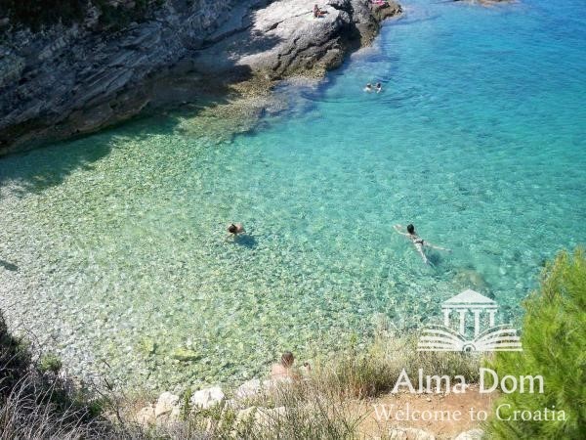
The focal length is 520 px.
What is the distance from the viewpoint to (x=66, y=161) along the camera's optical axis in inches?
731

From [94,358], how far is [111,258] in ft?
11.6

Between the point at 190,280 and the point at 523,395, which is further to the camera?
the point at 190,280

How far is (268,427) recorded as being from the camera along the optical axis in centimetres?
641

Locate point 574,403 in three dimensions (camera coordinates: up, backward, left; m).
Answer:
(-1.87, -5.31, -2.88)

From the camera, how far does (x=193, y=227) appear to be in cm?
1546

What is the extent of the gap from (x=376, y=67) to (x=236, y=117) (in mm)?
9640

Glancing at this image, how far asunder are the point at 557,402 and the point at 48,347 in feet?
33.2

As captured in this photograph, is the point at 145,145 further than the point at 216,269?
Yes

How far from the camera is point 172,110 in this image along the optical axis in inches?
887

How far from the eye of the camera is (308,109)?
23500mm

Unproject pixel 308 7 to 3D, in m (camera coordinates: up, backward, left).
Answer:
(12.29, -30.03, -0.88)

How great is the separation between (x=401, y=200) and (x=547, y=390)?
39.2ft

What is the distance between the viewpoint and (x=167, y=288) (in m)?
13.2

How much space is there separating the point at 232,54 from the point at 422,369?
72.5ft

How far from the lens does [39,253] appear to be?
1415 centimetres

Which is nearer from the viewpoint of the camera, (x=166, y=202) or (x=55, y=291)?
(x=55, y=291)

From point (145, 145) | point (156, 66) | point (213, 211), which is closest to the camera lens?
point (213, 211)

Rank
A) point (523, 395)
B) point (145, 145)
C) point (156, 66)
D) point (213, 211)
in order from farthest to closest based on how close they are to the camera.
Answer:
point (156, 66), point (145, 145), point (213, 211), point (523, 395)

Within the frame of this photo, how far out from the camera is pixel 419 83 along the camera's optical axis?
26.0 meters

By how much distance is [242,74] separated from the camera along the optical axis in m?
25.5

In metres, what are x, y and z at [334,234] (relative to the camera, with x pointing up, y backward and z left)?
(-0.42, -15.38, -1.23)

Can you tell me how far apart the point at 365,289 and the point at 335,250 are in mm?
1865
